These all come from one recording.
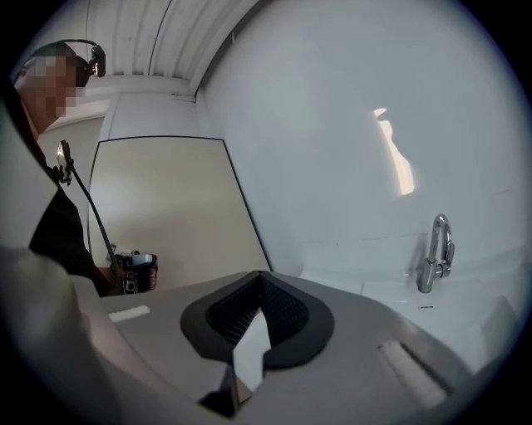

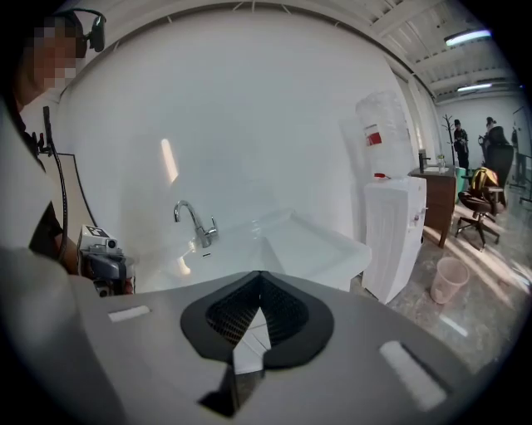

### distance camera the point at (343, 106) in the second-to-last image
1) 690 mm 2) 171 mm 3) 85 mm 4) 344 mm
4)

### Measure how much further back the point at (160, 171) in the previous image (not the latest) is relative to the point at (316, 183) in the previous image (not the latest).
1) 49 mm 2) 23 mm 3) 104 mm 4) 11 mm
3)

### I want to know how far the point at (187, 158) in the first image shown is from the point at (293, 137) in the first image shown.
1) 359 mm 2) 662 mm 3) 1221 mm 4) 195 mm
2)

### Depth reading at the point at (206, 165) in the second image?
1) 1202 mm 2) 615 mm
2)

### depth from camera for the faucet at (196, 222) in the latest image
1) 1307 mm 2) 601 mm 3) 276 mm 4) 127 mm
2)

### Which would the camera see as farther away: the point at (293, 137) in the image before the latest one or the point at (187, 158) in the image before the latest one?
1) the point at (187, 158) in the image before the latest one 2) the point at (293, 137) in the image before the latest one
1)

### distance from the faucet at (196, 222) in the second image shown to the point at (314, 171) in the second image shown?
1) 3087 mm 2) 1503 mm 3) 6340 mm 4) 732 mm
4)

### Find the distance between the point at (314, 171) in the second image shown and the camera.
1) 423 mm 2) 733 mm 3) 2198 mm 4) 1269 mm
2)

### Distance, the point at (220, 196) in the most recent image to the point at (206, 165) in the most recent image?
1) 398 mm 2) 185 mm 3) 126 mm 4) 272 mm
2)

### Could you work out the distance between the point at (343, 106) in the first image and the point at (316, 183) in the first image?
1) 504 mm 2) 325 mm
2)

